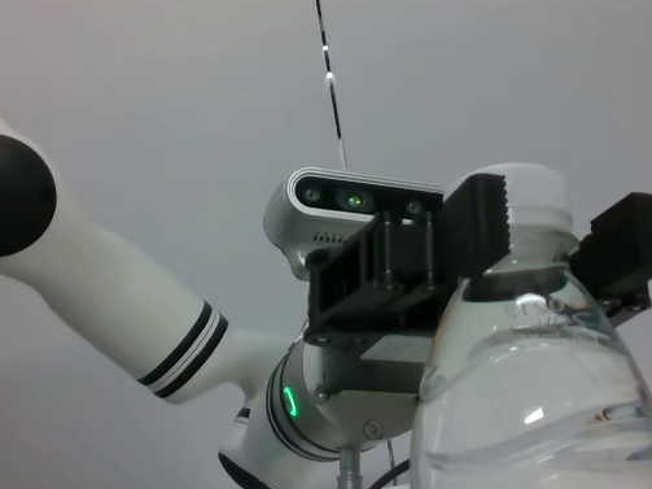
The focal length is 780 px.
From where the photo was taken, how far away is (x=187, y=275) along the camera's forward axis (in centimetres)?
81.6

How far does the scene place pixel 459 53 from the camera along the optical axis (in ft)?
2.652

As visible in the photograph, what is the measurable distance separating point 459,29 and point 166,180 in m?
0.337

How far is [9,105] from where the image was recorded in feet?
2.595

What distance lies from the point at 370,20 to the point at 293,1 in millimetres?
79

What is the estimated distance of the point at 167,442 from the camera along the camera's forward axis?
2.673 feet

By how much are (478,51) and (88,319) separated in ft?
1.731

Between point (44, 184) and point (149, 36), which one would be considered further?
point (149, 36)

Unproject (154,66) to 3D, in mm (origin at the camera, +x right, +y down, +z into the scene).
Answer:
(-171, -178, 798)

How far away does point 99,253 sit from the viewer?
43.5cm

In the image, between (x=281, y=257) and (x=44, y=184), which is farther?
(x=281, y=257)

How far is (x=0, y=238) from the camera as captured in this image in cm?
40.2

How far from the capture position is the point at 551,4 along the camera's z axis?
0.807 meters

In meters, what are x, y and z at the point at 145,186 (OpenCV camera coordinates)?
(-0.183, -0.059, 0.807)

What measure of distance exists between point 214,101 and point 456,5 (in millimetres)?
266

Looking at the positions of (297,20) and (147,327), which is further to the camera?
(297,20)

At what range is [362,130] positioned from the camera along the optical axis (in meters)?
0.811

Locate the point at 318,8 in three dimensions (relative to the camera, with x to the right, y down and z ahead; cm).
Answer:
(-0.8, -23.9, 80.2)

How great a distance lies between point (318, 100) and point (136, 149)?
0.624 ft

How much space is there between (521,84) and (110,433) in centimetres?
55.4

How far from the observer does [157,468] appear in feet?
2.676
